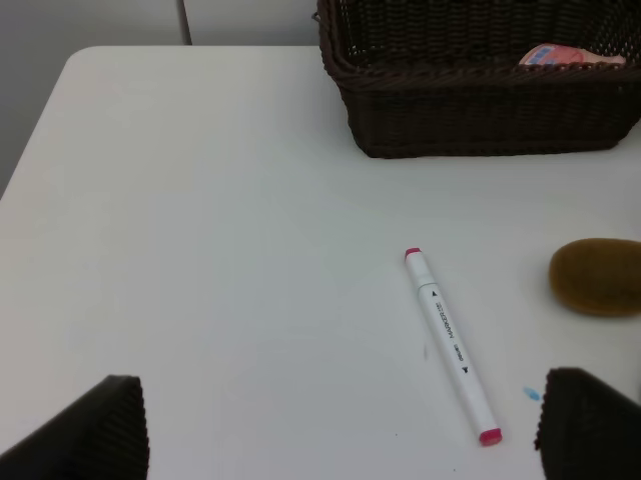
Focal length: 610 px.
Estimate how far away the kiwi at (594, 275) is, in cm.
45.9
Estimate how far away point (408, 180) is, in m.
0.535
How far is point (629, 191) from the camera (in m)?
0.525
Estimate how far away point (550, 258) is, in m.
0.474
